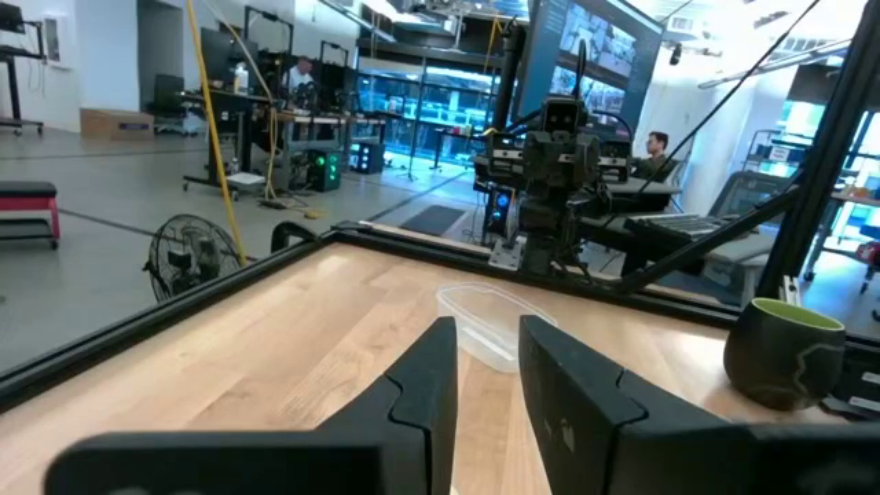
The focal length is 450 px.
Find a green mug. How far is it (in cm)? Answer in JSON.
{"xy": [784, 349], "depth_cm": 46.9}
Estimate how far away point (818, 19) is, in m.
4.429
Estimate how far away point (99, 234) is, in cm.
300.7
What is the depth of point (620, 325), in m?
0.656
